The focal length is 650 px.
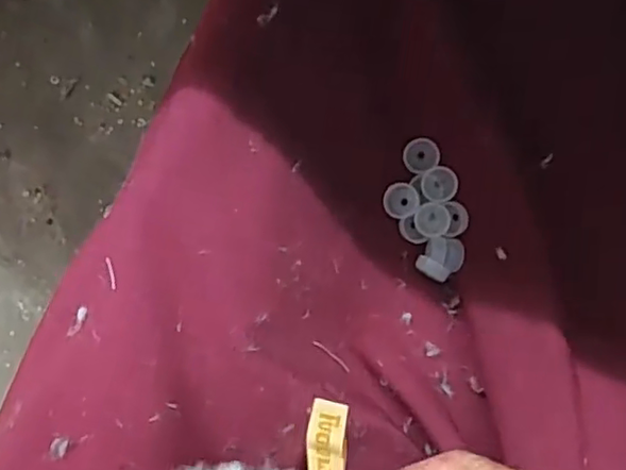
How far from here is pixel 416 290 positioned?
0.314 meters

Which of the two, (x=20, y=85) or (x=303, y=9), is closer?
(x=303, y=9)

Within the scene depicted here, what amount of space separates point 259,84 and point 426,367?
149mm

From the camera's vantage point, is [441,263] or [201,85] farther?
[441,263]

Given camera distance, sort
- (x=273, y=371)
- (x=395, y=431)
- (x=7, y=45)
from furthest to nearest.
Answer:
(x=7, y=45)
(x=395, y=431)
(x=273, y=371)

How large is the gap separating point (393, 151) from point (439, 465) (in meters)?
0.154

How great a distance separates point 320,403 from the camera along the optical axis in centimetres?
18.9

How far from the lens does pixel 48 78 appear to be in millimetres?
908

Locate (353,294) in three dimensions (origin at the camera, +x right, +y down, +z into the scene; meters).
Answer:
(0.019, 0.028, 0.308)

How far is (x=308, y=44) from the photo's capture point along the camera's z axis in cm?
28.3

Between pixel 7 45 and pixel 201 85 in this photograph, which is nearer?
pixel 201 85

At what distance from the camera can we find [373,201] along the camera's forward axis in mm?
307

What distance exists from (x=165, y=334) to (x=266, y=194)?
6.9 cm

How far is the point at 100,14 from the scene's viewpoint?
0.896 m

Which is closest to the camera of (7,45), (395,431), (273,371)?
(273,371)

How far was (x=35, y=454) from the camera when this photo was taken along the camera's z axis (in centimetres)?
25.5

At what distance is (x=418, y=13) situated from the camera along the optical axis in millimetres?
293

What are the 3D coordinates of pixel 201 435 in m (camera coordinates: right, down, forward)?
(-0.043, 0.077, 0.252)

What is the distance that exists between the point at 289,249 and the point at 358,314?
61 mm

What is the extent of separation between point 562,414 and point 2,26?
909 millimetres

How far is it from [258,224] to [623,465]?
182 mm

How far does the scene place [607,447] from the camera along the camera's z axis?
27.4cm

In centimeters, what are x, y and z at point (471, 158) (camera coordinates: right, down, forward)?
(7.3, -3.5, 29.9)
